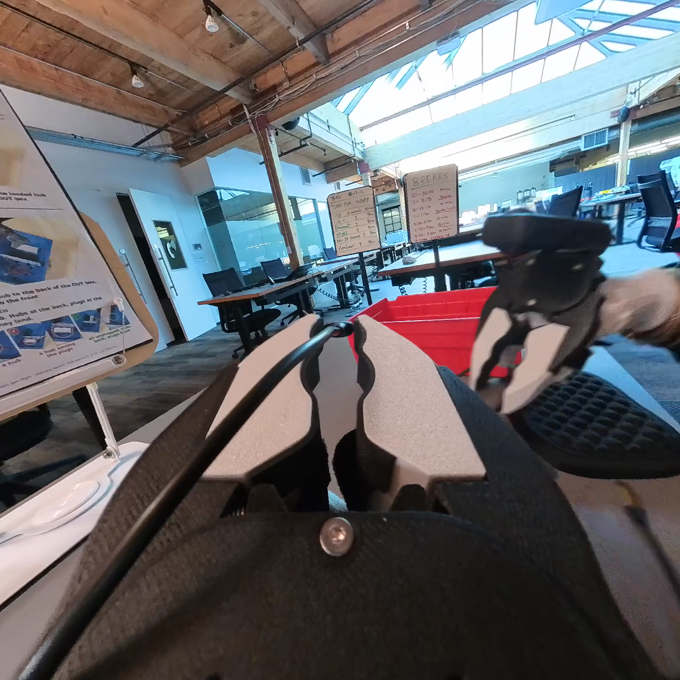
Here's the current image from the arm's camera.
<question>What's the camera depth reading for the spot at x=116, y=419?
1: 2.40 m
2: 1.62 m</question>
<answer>1</answer>
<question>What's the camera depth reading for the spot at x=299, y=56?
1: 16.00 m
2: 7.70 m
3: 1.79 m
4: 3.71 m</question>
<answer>4</answer>
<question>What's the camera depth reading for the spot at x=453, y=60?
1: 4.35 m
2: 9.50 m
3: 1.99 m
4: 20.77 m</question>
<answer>1</answer>
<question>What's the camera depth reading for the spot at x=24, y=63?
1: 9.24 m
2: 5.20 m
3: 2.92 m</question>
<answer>3</answer>
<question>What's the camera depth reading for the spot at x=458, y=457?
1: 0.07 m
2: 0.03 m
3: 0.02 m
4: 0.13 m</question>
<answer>1</answer>
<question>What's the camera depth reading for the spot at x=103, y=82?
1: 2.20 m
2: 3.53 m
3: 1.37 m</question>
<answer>2</answer>
